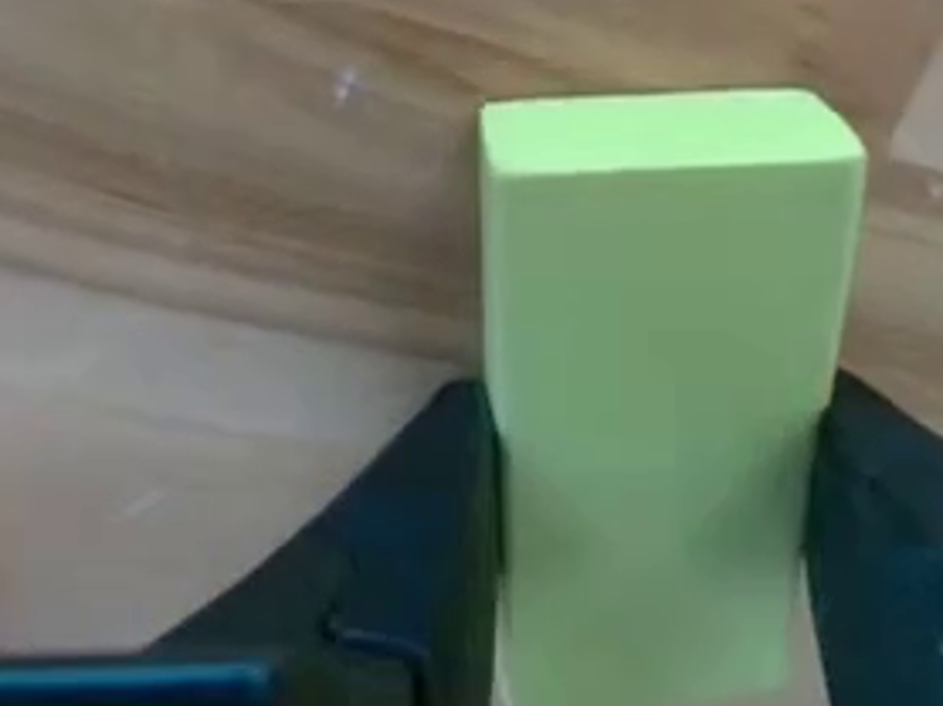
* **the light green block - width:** 1.1 inches.
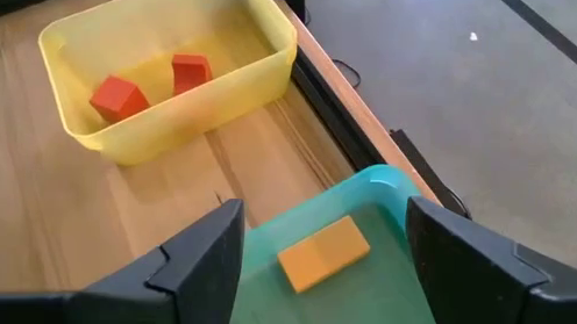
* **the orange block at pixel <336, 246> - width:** 1.2 inches.
